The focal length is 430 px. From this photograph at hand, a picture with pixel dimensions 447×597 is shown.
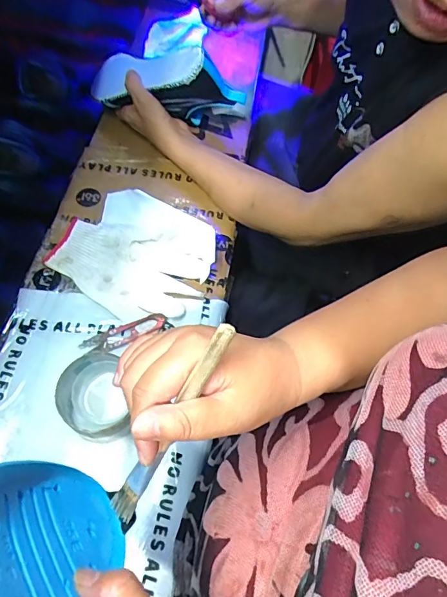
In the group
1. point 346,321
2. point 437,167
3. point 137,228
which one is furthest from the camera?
point 137,228

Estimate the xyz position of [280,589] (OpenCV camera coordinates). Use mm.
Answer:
(34, 175, 257)

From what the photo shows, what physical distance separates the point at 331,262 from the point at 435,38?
39.6 centimetres

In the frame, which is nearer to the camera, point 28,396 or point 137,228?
point 28,396

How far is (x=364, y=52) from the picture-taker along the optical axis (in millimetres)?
496

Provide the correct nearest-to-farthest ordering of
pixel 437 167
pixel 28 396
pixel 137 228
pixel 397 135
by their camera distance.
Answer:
pixel 437 167
pixel 397 135
pixel 28 396
pixel 137 228

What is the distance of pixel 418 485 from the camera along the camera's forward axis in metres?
0.186

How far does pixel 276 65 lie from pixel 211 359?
4.005 ft

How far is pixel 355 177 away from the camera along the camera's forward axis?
0.471 metres

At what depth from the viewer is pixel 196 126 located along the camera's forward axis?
0.695 meters

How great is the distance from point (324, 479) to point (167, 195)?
469 mm

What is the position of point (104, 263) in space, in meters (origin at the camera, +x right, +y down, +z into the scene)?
(-0.152, -0.045, 0.545)

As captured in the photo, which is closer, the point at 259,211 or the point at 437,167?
the point at 437,167

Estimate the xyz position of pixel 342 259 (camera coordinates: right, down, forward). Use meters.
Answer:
(0.197, -0.064, 0.703)

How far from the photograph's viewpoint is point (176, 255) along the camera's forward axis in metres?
0.555

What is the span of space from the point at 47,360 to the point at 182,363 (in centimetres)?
30.7

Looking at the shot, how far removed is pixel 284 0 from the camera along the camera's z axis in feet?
2.051

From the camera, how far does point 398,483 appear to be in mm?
196

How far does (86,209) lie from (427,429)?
0.527 m

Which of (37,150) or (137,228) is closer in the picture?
(137,228)

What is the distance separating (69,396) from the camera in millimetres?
428

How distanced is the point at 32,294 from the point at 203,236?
0.740ft

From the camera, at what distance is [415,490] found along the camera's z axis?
186 mm
